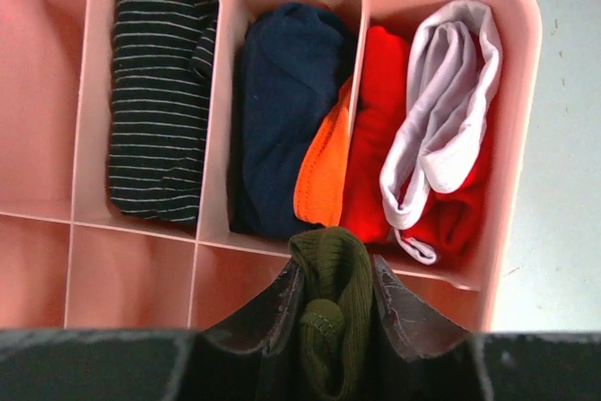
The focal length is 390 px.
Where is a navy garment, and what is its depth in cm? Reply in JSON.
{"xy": [300, 48], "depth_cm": 14.8}
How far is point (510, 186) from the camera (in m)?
0.138
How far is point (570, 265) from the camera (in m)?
0.218
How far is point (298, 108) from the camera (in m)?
0.156
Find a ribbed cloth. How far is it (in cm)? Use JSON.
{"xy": [328, 253], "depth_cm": 11.7}
